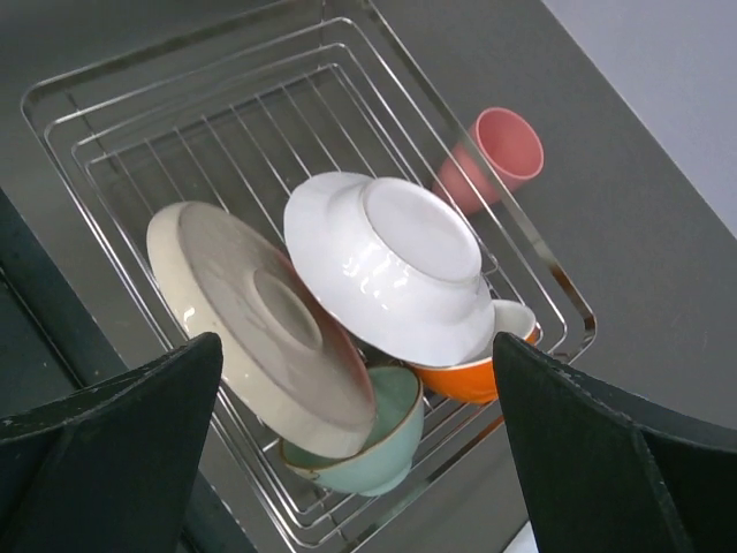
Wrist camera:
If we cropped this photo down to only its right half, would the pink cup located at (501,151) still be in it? yes
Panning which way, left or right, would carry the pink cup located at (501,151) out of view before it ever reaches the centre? left
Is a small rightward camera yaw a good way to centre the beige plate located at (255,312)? no
